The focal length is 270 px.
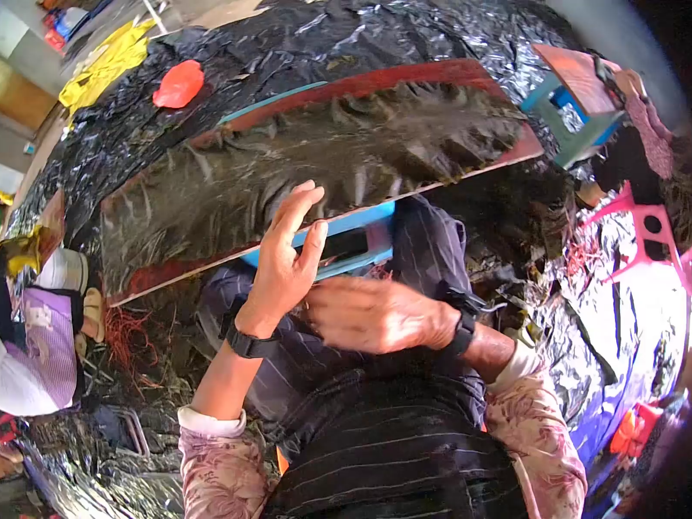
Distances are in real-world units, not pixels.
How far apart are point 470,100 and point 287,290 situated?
445 mm

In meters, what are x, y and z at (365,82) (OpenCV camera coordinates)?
(0.044, -0.309, 0.395)

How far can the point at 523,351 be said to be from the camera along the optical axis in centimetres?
27.6

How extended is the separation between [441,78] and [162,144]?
112.8 cm

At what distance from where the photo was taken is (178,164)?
39.2 cm

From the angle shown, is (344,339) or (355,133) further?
(355,133)

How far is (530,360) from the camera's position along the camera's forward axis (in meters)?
0.263

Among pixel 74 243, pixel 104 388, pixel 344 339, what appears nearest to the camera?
pixel 344 339

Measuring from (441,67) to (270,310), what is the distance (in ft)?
1.715

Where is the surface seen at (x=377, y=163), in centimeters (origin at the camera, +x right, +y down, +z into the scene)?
(4.8, -14.0, 37.3)

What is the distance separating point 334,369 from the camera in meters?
0.396

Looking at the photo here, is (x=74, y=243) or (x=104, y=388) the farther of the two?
(x=74, y=243)

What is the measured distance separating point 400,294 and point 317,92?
36.4 cm

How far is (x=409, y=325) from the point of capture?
0.861ft

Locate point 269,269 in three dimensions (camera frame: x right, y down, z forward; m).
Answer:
(-0.077, 0.010, 0.262)

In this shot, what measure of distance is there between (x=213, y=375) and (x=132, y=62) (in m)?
1.980

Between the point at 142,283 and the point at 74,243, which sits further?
the point at 74,243

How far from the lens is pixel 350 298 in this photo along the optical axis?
26.0 cm

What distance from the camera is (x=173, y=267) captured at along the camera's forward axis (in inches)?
14.42

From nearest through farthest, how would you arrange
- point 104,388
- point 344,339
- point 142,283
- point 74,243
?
point 344,339 < point 142,283 < point 104,388 < point 74,243

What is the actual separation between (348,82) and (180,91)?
959 millimetres

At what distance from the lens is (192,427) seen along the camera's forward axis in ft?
0.740

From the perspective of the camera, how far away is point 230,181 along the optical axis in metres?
0.381
